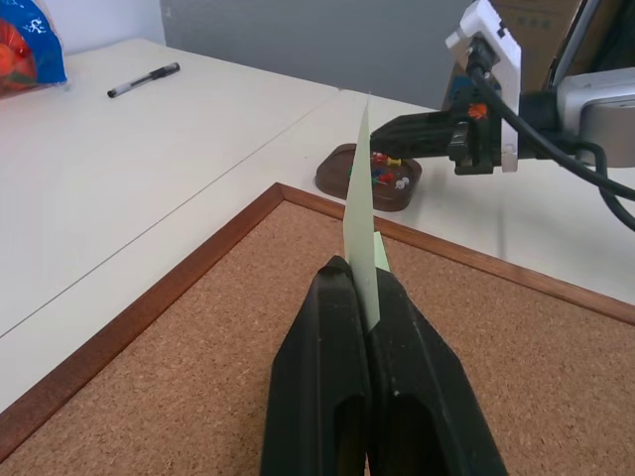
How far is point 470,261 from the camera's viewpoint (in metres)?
0.27

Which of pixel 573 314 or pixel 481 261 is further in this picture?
pixel 481 261

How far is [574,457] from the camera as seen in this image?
0.17m

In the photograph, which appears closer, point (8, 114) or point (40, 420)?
point (40, 420)

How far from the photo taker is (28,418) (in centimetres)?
16.2

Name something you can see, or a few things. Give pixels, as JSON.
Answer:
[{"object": "note", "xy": [360, 197]}]

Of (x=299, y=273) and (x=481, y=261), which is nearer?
(x=299, y=273)

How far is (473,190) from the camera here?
0.35 meters

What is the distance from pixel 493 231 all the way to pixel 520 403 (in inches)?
6.01

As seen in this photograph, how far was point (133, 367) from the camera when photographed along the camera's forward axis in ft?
0.61

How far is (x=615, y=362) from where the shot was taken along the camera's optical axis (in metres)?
0.21

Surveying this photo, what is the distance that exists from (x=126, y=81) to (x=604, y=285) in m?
0.58

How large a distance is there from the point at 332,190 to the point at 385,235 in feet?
0.24

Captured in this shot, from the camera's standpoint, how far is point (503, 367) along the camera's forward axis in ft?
0.67

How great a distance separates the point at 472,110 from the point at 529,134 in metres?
0.05

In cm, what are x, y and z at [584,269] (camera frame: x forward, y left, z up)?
(28.0, -19.3, -2.0)

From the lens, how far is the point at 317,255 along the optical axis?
263mm

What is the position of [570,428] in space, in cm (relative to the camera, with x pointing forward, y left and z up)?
(18.1, -11.7, -8.7)
